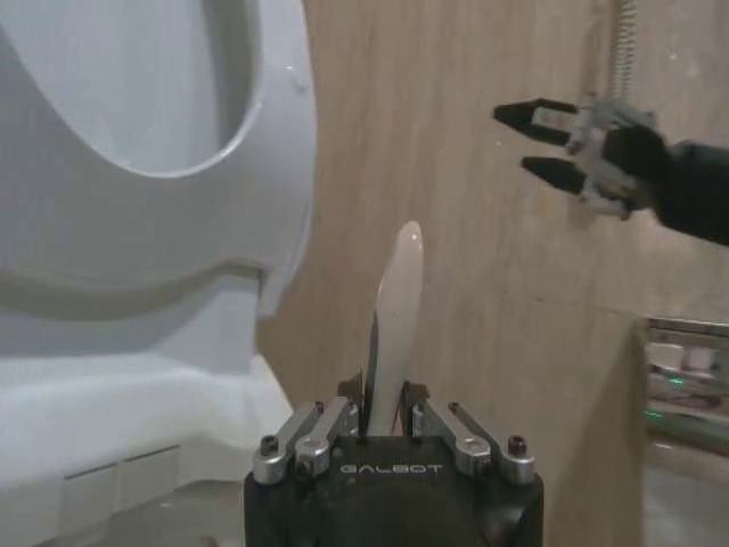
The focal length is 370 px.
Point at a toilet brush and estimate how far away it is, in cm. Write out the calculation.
Pixel: (390, 329)
Opposite edges: (373, 325), (414, 332)
Size in pixels = √((414 − 373)² + (332 − 325)²) = 42 px
Physical size ≈ 2.0 cm
Distance = focal length × physical size ÷ size in pixels = 370 × 2.0 ÷ 42 = 17.6 cm
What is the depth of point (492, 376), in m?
0.569
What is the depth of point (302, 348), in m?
0.727
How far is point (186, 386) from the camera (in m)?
0.330
